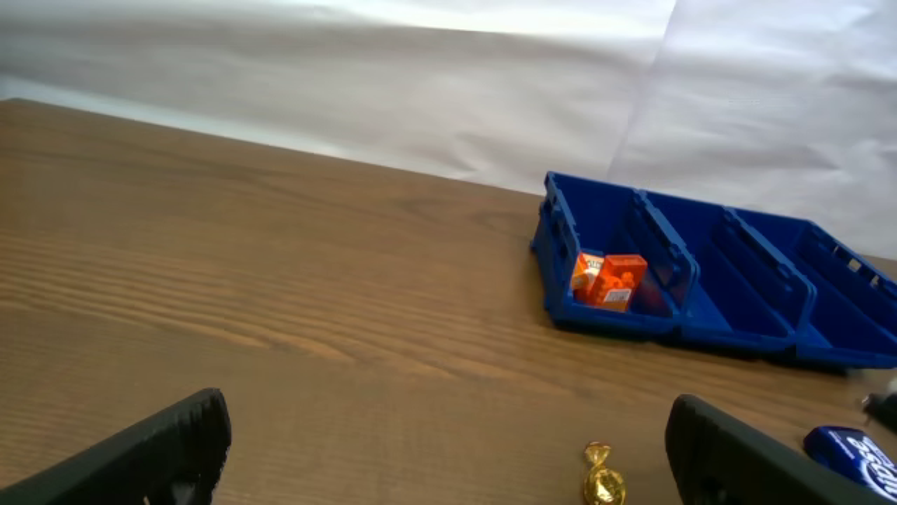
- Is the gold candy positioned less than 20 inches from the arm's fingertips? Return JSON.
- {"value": true}
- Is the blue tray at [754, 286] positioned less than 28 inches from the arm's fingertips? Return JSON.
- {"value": true}
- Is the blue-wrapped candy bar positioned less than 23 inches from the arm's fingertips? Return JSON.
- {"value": true}
